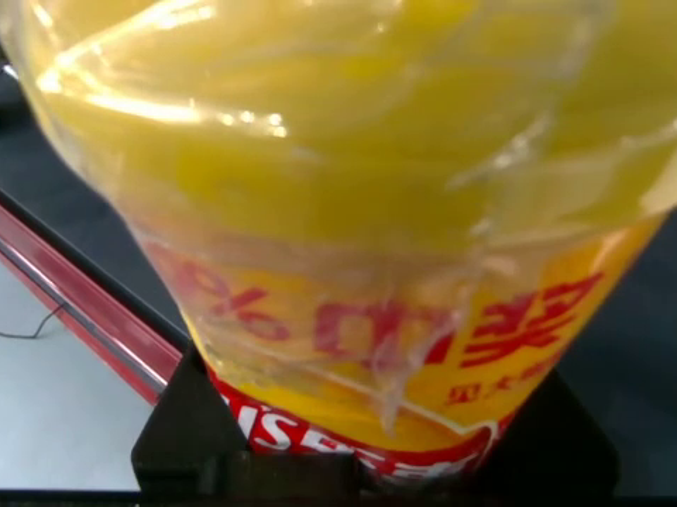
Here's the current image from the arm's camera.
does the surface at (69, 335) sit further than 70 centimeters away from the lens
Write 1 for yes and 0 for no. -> 1
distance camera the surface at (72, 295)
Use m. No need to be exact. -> around 0.34 meters
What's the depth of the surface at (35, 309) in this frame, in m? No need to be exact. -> around 1.34 meters
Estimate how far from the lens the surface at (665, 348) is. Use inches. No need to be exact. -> around 11 inches
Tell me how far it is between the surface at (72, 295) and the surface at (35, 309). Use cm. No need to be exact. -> around 124 centimeters
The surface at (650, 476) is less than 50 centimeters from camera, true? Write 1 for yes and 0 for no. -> 1
